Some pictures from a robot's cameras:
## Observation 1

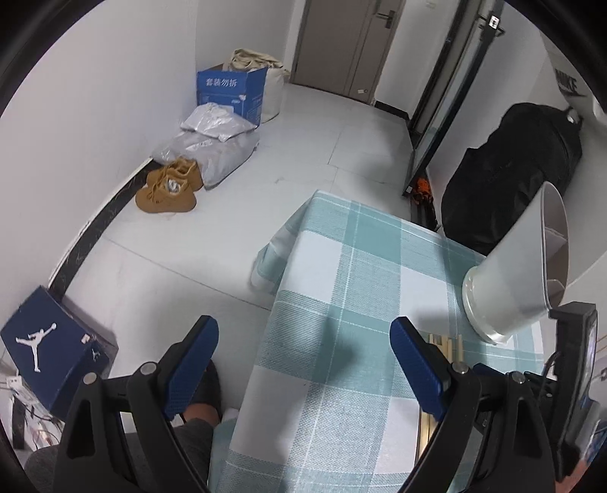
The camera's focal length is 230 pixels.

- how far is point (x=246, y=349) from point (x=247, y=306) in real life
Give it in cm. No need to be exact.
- 12 centimetres
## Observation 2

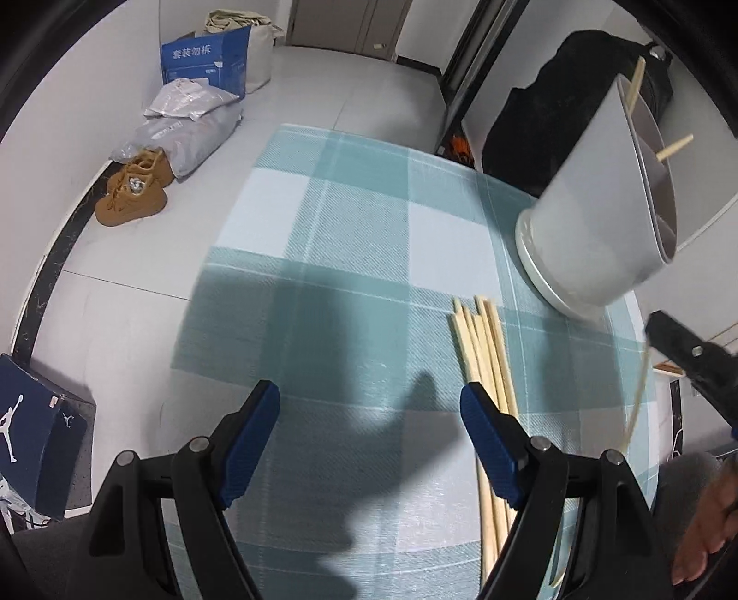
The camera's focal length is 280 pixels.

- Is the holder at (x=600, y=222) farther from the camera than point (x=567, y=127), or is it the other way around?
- point (x=567, y=127)
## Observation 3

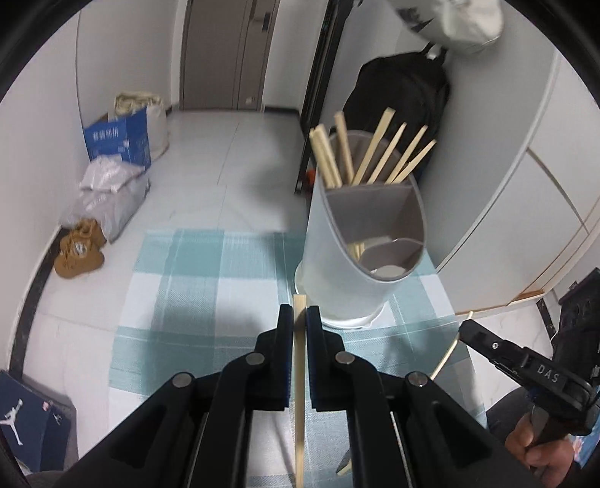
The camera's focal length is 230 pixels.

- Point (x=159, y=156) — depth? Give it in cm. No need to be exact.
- 124 centimetres
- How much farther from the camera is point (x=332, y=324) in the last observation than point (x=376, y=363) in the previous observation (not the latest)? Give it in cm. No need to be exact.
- 12 centimetres
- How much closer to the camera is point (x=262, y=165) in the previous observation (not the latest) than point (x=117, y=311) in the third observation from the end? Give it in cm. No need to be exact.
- 35 centimetres
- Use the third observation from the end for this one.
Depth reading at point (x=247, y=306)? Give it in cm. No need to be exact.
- 63 centimetres
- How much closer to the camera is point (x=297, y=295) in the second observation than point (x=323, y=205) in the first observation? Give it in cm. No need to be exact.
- 14 centimetres
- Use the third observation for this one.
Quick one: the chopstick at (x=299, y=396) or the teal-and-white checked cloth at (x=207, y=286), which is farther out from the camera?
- the teal-and-white checked cloth
